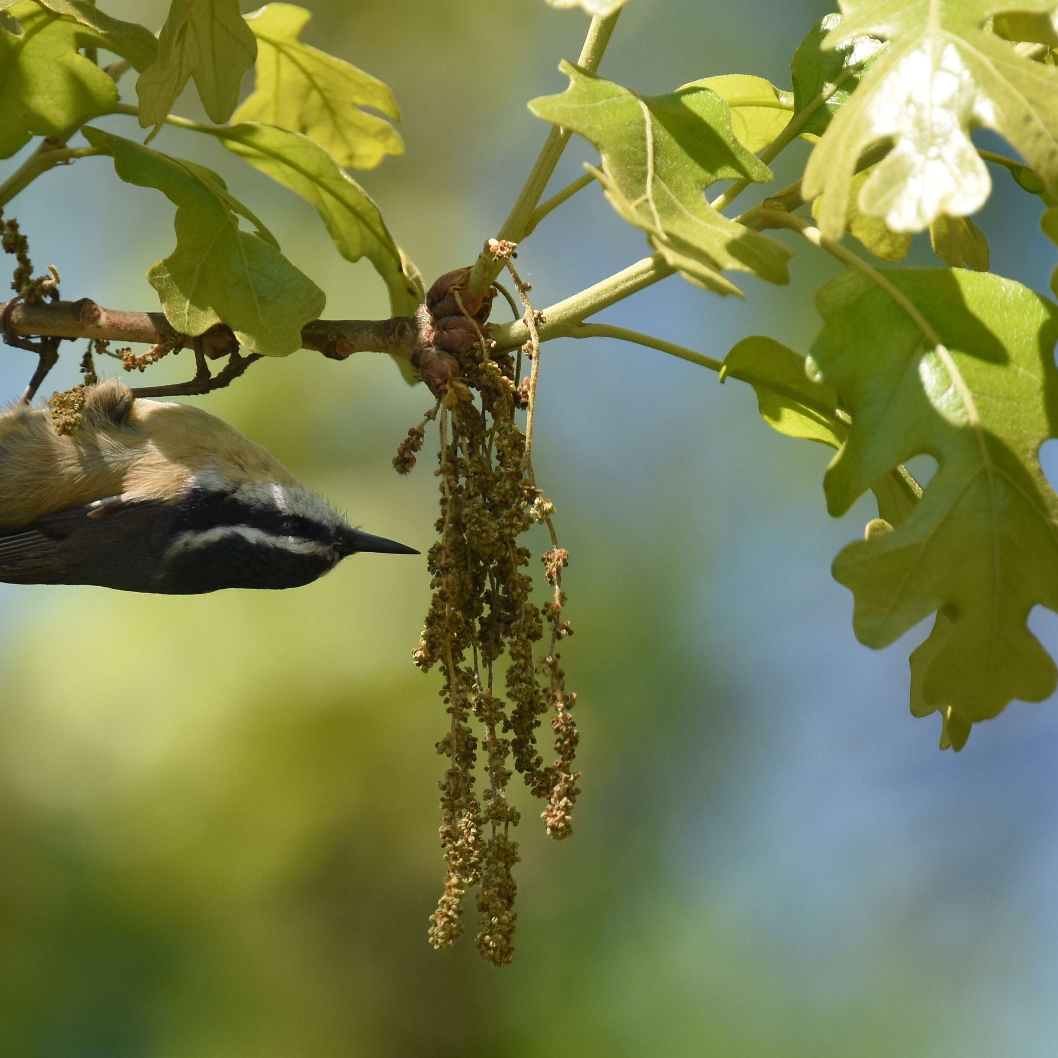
[request] How far does the hanging catkin cluster near column 489, row 640 lie from the point of view of this shot, in cm?
[reply] approximately 21.9 cm
[request] Could you estimate how far the bird near column 105, row 503 is from the camera, in cm?
[reply] approximately 27.1 cm
[request] Find the distance between the hanging catkin cluster near column 489, row 640 and the bird near column 105, row 503. [cm]
[reply] approximately 8.8 cm
[request] What is the longest dimension of the hanging catkin cluster near column 489, row 640, in cm?
[reply] approximately 9.7 cm
